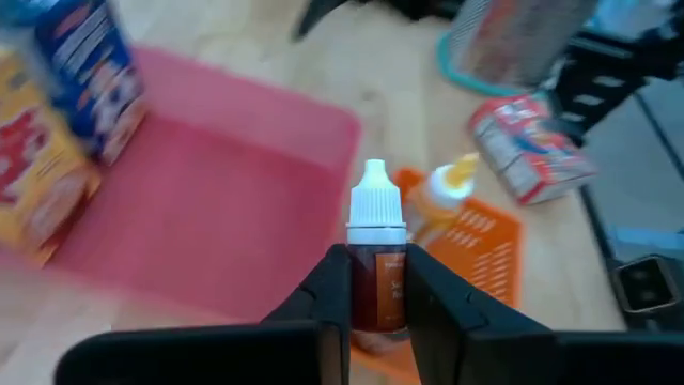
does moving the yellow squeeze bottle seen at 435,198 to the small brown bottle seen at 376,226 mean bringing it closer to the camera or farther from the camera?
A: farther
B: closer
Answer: B
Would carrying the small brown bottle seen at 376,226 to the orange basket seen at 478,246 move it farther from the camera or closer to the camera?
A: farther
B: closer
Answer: A
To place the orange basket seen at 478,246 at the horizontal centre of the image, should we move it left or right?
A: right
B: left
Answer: B
